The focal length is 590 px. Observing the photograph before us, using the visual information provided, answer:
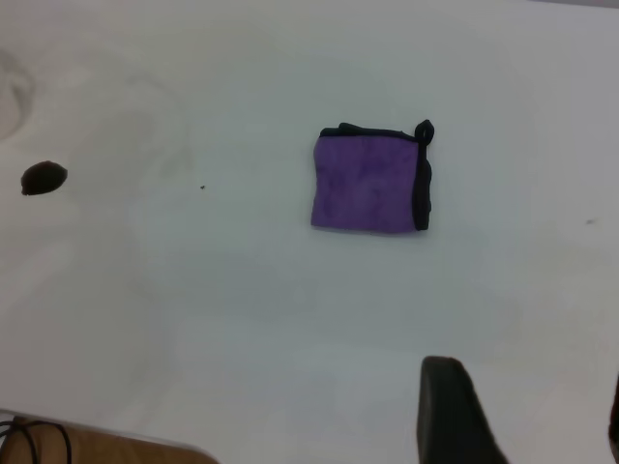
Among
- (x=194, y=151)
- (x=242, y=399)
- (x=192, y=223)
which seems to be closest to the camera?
(x=242, y=399)

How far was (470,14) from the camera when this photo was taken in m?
0.70

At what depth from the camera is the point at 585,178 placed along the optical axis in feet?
1.88

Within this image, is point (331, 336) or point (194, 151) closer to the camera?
point (331, 336)

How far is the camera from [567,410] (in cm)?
45.9

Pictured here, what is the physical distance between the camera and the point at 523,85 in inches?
25.26

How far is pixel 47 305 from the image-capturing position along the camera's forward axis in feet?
1.73

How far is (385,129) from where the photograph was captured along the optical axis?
2.030 ft

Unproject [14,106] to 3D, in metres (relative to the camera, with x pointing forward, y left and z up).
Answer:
(0.657, 0.321, 0.144)

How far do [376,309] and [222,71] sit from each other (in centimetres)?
34.0

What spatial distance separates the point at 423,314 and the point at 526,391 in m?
0.10

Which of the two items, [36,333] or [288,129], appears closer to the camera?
[36,333]

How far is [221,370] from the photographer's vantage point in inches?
19.17

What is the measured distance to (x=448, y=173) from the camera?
0.58 m

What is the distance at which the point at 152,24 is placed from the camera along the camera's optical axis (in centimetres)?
72.1

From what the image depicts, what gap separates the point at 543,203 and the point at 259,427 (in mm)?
332

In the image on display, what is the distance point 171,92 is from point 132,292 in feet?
0.81

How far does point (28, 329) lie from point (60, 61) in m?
0.34

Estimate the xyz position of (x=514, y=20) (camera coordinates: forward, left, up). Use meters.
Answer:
(0.697, -0.246, 0.254)

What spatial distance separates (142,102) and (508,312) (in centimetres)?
43.7

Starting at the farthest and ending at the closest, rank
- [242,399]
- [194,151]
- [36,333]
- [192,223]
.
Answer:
[194,151], [192,223], [36,333], [242,399]

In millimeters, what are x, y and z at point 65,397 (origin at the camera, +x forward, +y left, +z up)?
(481, 194, -131)

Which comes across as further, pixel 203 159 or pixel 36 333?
pixel 203 159
